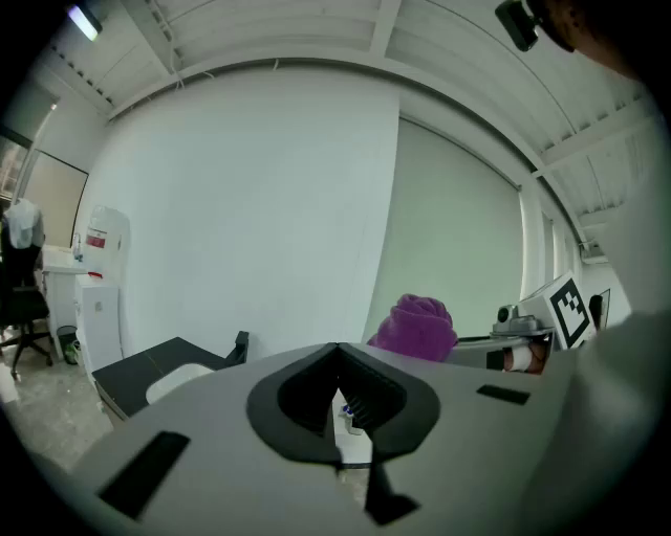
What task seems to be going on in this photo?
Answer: Using a gripper at a workspace; exact task unclear
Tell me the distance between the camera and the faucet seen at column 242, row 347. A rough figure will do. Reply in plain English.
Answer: Relative to the camera, the faucet seen at column 242, row 347 sits at a depth of 22 in.
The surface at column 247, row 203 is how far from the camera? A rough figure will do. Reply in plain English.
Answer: Along the camera's viewing axis, the surface at column 247, row 203 is 25 in out.
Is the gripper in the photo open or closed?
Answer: The gripper's tips look closed or very nearly so.
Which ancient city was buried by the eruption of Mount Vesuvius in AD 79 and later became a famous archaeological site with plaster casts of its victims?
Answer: The city was Pompeii.
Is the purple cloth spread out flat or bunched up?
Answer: Bunched up
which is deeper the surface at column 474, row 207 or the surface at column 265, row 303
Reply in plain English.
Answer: Checking the surface at column 474, row 207 against the surface at column 265, row 303, the farther from the camera turns out to be the surface at column 474, row 207.
